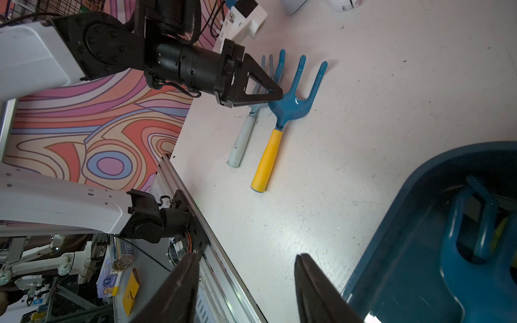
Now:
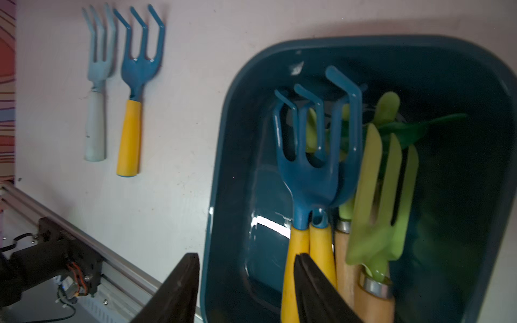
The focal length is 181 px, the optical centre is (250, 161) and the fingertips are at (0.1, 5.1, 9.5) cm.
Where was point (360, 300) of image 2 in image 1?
out of view
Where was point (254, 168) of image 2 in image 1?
[402, 243]
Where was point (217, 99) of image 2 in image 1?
[368, 155]
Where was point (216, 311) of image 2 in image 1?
out of view
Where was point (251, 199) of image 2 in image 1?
[386, 273]
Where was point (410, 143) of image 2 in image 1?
out of view
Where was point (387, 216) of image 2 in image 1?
out of view
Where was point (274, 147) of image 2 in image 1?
[441, 233]
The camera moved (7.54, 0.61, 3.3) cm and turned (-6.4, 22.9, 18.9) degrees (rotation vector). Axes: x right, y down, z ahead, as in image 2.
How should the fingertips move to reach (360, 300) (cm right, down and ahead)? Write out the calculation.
Match in image 1: out of view, so can't triangulate
Estimated depth ≈ 13.6 cm
Right of the camera ≈ 8.3 cm
Down from the camera ≈ 9.8 cm
From the fingertips = (right, down, depth) - fingertips = (8.3, 9.8, 13.6) - (0.1, 5.1, 9.5) = (8.2, 4.7, 4.1) cm
Between the fingers? no
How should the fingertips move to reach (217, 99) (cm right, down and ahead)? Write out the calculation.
Match in image 1: (368, 155)
Lens distortion: small
Corrected for the turn = (368, 155) rotated by (6.4, -22.9, -18.9) degrees = (275, 115)
Disparity in x = 275 - 217 = 58 px
Pixels from centre = 275 - 250 = 25 px
Depth = (focal length * move right - pixels from centre * move ahead) / disparity = (181 * 7.54 - 25 * 3.3) / 58 = (1364.74 - 82.5) / 58 = 1282.24 / 58 = 22.1 cm
Right of the camera ≈ -4.0 cm
Down from the camera ≈ -7.0 cm
From the fingertips = (right, down, depth) - fingertips = (-4.0, -7.0, 22.1) - (0.1, 5.1, 9.5) = (-4.1, -12.1, 12.6) cm
Between the fingers? no
